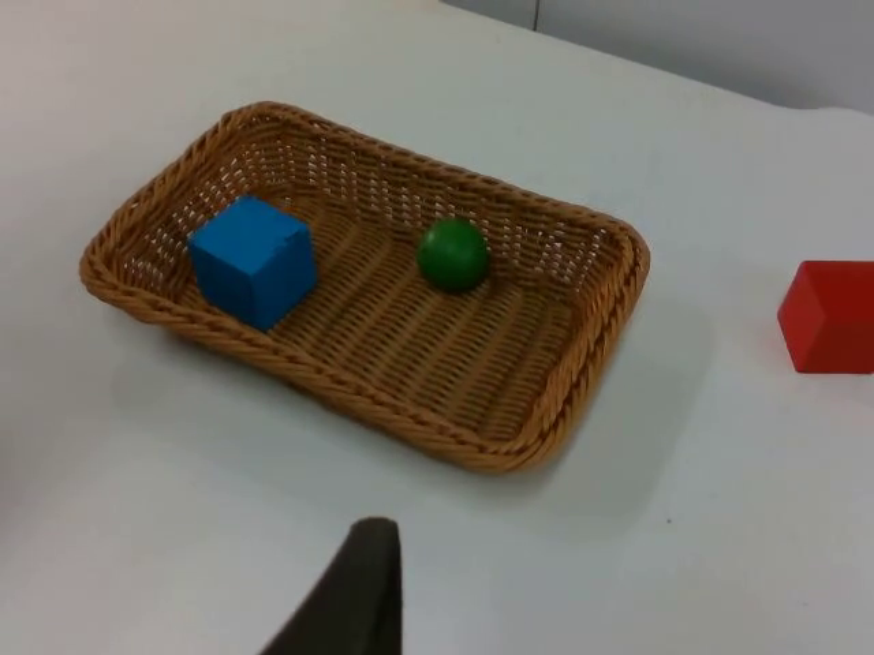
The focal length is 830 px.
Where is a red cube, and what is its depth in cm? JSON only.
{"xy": [826, 310], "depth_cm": 47.2}
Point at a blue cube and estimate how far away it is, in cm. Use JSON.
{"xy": [253, 262], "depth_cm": 46.7}
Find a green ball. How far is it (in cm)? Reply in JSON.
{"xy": [454, 253], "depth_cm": 50.6}
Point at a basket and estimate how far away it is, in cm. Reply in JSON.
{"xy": [481, 375], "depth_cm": 48.2}
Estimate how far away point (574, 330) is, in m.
0.507
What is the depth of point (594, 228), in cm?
49.6
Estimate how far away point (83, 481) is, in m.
0.443
